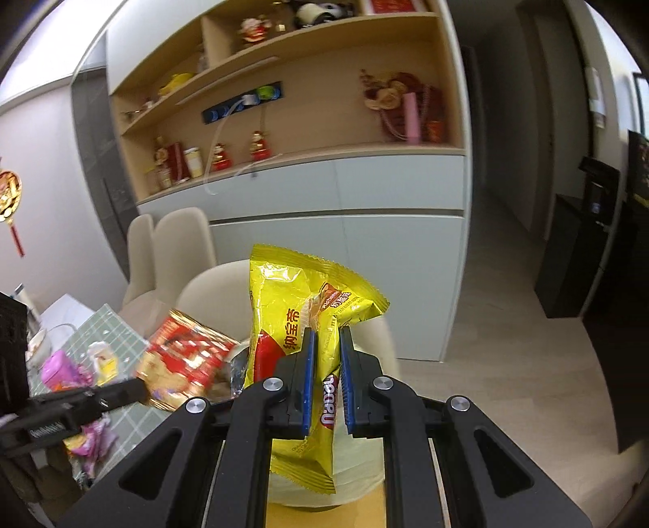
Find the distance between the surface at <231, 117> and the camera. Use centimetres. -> About 100.8 centimetres
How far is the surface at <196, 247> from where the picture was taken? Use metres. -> About 0.870 metres
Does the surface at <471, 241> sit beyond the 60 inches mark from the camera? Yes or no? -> Yes
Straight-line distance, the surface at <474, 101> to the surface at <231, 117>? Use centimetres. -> About 320.8 centimetres
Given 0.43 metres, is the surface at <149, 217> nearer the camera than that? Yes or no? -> No
